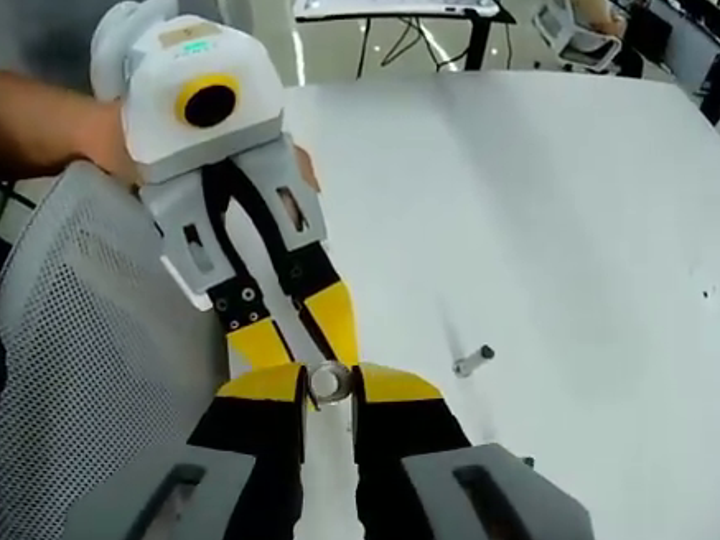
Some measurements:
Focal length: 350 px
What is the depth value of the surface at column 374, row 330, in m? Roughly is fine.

0.30 m.

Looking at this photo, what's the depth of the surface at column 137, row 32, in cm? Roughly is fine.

Maybe 10 cm.

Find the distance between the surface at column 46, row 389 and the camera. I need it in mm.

Somewhere near 136 mm.

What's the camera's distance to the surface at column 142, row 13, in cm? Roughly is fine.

Approximately 10 cm.

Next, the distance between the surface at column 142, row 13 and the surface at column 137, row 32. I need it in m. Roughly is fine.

I'd say 0.01 m.

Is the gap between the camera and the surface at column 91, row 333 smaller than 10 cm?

no

